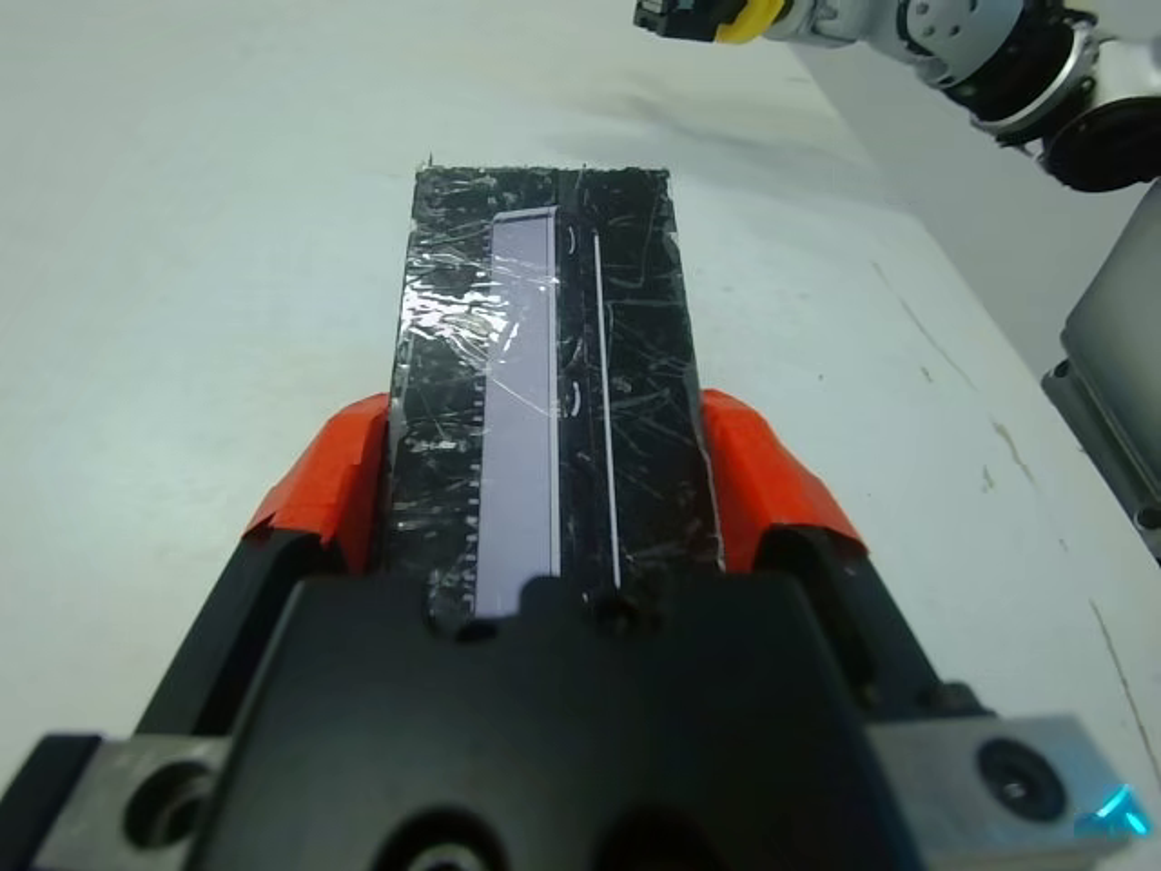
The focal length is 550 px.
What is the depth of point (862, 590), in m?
0.072
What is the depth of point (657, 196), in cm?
13.8
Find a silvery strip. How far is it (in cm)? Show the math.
Position in the image: (525, 363)
Opposite edges: (484, 410), (557, 413)
Span in the image = sqrt((557 - 484)^2 + (413 - 410)^2) = 73 px
Physical span: about 1.5 cm
Depth = focal length * physical span / span in the image = 550 * 1.5 / 73 = 11.3 cm
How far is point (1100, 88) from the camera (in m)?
0.255
